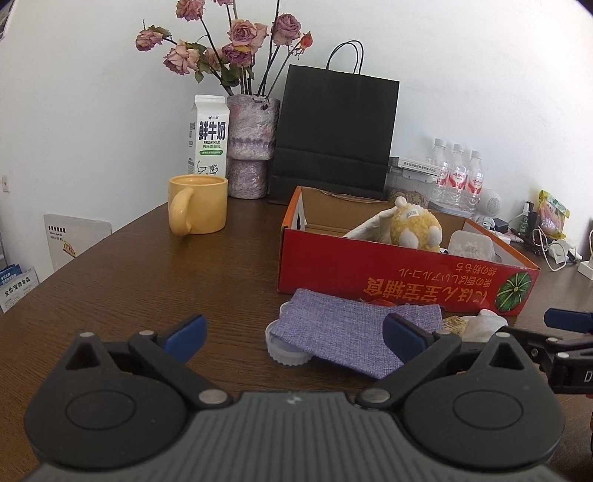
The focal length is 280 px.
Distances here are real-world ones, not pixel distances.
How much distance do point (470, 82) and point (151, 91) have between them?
3.014ft

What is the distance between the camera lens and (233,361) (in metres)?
0.187

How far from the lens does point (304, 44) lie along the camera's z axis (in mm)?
399

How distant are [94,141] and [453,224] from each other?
1.026 meters

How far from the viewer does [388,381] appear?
6.6cm

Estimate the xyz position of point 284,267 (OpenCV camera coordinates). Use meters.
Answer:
(-0.010, 0.018, 0.265)

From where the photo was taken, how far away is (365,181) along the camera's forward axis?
590mm

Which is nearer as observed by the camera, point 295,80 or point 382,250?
point 382,250

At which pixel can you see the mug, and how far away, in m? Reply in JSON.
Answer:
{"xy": [197, 208], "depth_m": 0.378}

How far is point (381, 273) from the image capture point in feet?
0.846

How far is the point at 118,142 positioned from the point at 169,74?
26.3 centimetres

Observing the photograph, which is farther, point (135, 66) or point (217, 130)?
point (135, 66)

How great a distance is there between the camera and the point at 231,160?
60.5cm

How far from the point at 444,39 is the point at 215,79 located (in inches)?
25.78

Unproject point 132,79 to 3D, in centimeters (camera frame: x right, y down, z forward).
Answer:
(-48.9, -50.6, 61.3)

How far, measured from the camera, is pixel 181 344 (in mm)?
104

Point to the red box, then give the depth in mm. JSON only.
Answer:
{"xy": [404, 282], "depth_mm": 261}

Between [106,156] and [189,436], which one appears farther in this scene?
[106,156]

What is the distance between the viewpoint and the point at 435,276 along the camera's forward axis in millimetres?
255
